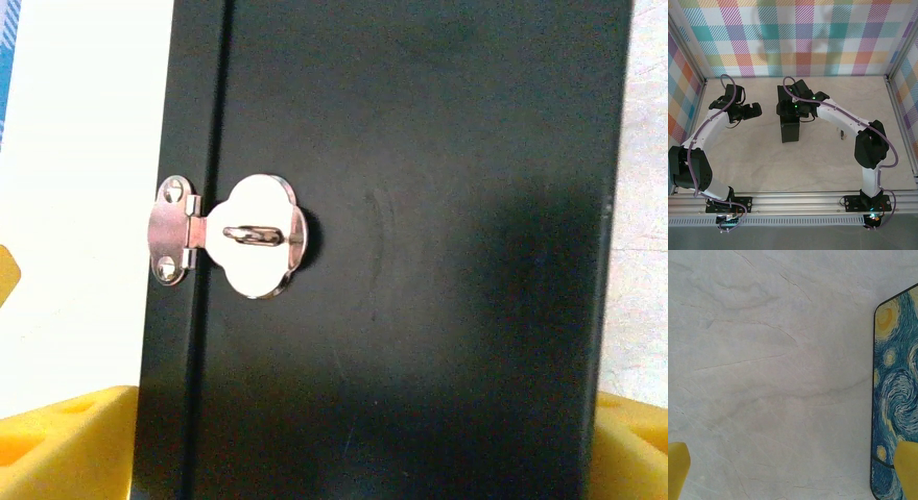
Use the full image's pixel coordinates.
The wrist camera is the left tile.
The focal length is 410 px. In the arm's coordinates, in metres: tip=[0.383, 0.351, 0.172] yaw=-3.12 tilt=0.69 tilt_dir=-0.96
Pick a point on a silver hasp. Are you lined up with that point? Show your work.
Silver hasp: pixel (241, 237)
Spot straight below the gripper: (335, 406)
Offset right in the image ≈ -0.004 m
Offset up in the image ≈ 0.035 m
Image right, in the arm's axes = (cos(yaw), sin(yaw)) = (cos(-3.12), sin(-3.12)) = (-1.000, -0.022)
Image up, in the arm's axes = (-sin(yaw), cos(yaw)) = (0.022, -1.000)
Move = offset right × image right + offset up × image up = -0.004 × (-1.000, -0.022) + 0.035 × (0.022, -1.000) = (0.005, -0.035) m
Goal = tip + move = (0.383, 0.351) + (0.005, -0.035) = (0.388, 0.316) m
Distance to move = √(0.005² + (-0.035)²) = 0.035 m
Lined up (within 0.02 m)? 0.035 ≥ 0.02, so no
